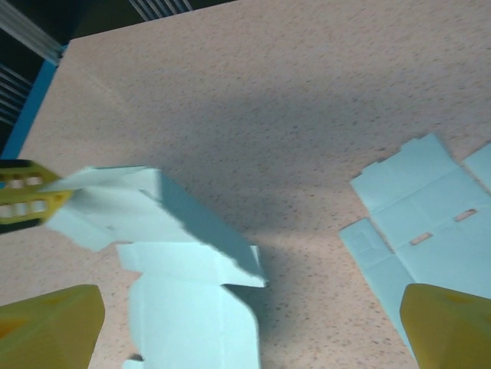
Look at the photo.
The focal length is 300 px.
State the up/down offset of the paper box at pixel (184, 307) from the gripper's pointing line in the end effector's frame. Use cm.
down: 17.9 centimetres
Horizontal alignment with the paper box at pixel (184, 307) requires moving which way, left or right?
left
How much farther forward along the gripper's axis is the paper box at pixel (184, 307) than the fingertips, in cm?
approximately 15.7 centimetres
